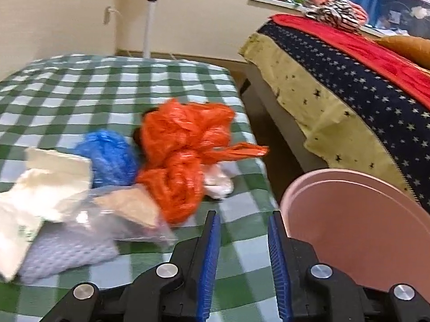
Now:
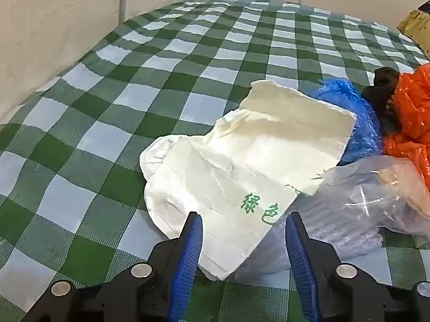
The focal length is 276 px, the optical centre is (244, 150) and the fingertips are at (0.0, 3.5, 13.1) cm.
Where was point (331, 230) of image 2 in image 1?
[75, 244]
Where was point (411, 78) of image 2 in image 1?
[152, 116]
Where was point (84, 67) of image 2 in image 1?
out of view
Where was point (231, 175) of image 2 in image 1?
[13, 215]
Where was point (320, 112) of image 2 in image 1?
[68, 163]
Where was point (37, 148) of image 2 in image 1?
out of view
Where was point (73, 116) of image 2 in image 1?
out of view
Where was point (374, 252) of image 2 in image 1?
[117, 258]
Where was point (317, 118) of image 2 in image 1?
[69, 167]
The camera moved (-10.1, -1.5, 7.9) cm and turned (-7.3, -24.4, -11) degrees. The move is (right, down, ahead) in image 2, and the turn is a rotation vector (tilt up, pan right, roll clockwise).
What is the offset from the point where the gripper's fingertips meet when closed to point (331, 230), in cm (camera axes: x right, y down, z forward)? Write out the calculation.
Match in image 1: (75, 244)
Lens distortion: too large to triangulate
Depth by eye ≈ 13.6 cm
Right of the camera ≈ 4.6 cm
Down from the camera ≈ 4.2 cm
From the fingertips = (right, down, depth) - fingertips = (4.6, 4.2, 13.6) - (0.0, 3.5, 13.1) = (4.6, 0.7, 0.5) cm
Between the fingers? maybe
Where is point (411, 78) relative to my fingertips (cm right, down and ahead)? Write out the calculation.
Match in image 1: (152, 116)
Lens distortion: too large to triangulate
Depth by eye ≈ 19.0 cm
Right of the camera ≈ 13.7 cm
Down from the camera ≈ -5.9 cm
From the fingertips = (right, down, depth) - fingertips = (13.7, -5.9, 19.0) - (0.0, 3.5, 13.1) = (13.7, -9.4, 5.9) cm
Between the fingers? no
